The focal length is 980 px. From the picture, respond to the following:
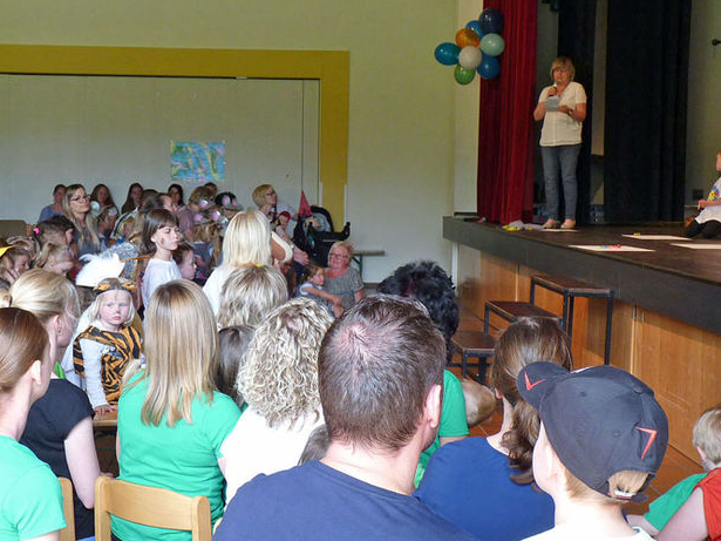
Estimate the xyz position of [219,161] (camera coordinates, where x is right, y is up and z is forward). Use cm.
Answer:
(-176, 136, 1223)

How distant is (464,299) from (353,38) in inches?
140

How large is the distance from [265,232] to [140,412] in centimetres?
225

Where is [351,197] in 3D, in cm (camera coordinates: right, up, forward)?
(-12, 91, 1222)

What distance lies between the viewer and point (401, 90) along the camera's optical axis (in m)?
12.2

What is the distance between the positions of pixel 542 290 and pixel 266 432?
5.44 m

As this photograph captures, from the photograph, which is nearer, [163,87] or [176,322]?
[176,322]

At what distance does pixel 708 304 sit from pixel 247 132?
27.5 ft

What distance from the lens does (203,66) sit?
11974mm

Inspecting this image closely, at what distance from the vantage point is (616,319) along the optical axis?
6.11 m

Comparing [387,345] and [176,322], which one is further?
[176,322]

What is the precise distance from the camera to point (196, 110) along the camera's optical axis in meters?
12.1

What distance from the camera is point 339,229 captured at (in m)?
12.2

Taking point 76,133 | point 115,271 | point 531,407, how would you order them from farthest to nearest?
point 76,133
point 115,271
point 531,407

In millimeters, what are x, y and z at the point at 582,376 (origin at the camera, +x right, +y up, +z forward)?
(322, -154, 1438)

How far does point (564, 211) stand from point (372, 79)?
3389mm

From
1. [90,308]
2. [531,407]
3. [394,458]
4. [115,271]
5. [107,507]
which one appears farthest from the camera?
[115,271]

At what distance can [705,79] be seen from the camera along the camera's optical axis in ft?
37.3

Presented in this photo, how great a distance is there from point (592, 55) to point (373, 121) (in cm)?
338

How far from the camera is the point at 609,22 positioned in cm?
1003

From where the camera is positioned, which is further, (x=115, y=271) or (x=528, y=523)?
(x=115, y=271)

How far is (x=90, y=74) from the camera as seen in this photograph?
11.9 meters

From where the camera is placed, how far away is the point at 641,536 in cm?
142
